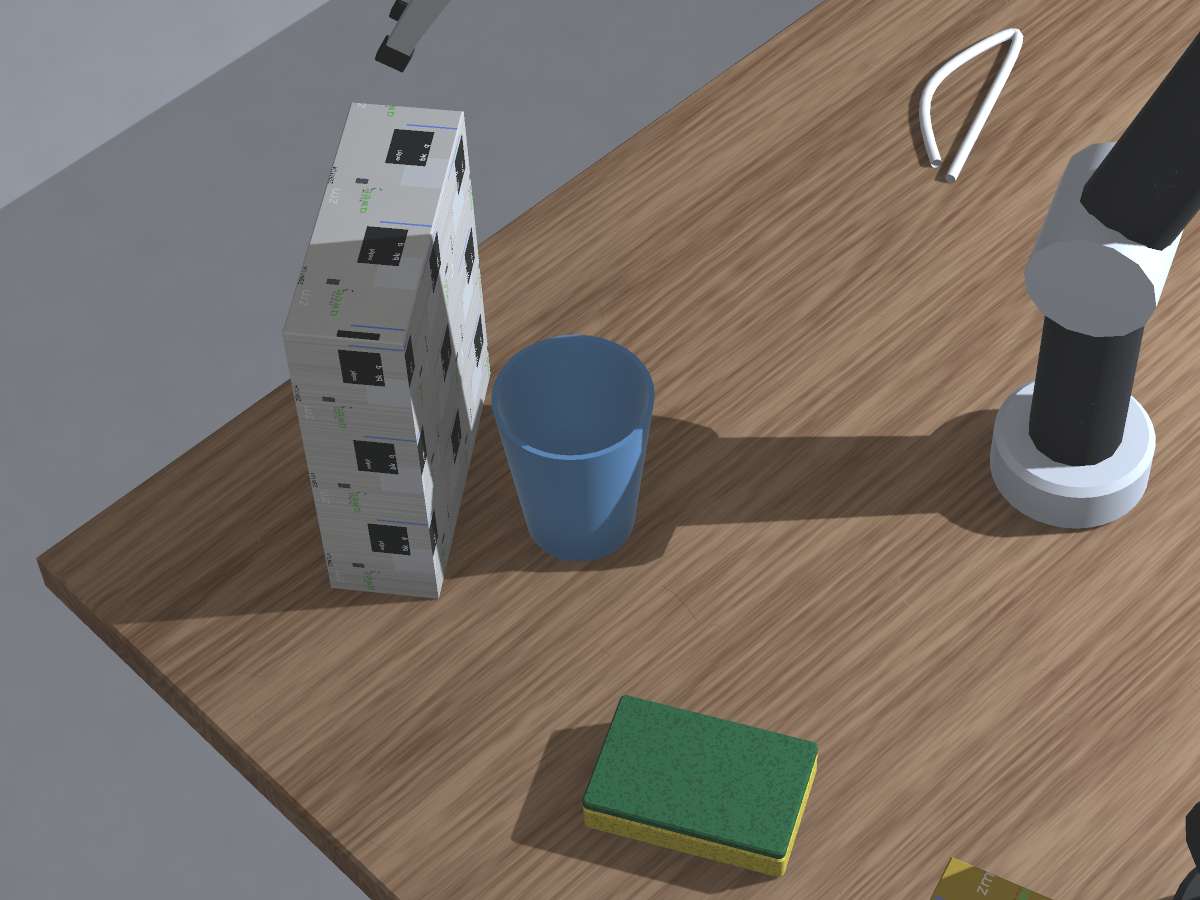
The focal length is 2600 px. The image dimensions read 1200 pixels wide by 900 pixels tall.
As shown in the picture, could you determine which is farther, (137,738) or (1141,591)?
(137,738)

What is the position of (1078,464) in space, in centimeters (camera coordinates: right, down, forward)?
(25.6, 0.8, 139.0)

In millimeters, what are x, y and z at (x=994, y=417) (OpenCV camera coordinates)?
(222, -18, 1460)

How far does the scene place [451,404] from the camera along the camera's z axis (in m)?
1.38

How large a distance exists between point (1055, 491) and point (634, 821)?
0.973 feet

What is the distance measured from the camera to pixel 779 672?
1.36 metres

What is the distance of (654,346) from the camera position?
1501mm

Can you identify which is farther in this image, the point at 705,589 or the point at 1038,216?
the point at 1038,216

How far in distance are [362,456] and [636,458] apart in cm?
14.5

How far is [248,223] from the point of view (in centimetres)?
264.0

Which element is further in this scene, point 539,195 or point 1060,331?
point 539,195

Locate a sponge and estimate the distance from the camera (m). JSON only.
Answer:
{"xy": [701, 785], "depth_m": 1.287}

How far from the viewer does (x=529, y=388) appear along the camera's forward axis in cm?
138.0

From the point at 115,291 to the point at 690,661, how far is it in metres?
1.36

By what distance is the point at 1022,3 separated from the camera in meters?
1.68

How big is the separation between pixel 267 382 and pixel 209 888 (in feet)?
1.81

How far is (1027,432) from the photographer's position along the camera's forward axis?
140.7 cm

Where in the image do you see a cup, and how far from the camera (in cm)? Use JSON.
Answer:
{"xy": [575, 418], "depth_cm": 140.8}

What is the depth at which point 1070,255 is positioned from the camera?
49.51 inches
